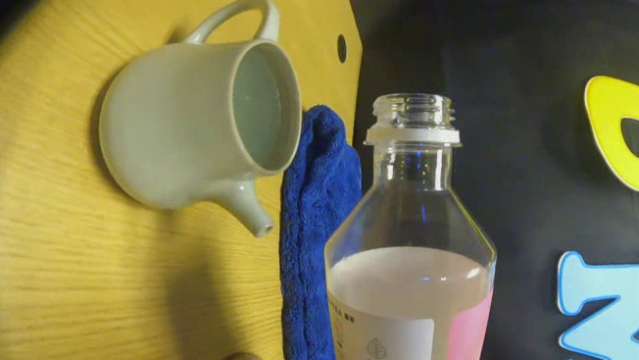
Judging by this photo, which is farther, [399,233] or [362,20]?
[362,20]

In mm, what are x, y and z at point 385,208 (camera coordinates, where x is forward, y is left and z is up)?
(89, -19, -9)

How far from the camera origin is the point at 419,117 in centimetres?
8.6

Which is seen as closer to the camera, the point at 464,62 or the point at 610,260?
the point at 610,260

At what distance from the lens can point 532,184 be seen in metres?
0.431

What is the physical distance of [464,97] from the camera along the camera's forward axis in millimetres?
536

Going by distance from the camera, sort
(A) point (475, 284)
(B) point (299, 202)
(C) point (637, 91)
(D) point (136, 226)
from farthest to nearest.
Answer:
(C) point (637, 91) > (B) point (299, 202) > (D) point (136, 226) > (A) point (475, 284)

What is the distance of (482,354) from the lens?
14.43 inches

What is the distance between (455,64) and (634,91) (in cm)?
41.2

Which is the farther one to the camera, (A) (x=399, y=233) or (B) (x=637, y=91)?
(B) (x=637, y=91)

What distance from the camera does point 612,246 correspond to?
0.343 m

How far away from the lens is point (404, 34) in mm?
557

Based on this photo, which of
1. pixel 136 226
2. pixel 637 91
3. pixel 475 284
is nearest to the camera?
pixel 475 284

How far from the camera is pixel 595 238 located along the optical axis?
36.0 cm

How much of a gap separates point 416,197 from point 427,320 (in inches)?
1.55

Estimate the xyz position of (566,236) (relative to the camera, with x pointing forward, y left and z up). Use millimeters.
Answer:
(381, -392, -89)

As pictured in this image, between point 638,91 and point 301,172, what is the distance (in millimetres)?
714

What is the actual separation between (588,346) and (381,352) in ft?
1.726

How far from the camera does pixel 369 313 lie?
0.077 m

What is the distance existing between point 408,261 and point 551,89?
2.039ft

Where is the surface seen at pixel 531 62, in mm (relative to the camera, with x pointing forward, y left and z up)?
(485, -390, 295)

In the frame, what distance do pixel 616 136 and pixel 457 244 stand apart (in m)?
0.613

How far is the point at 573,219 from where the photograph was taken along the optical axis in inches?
15.19
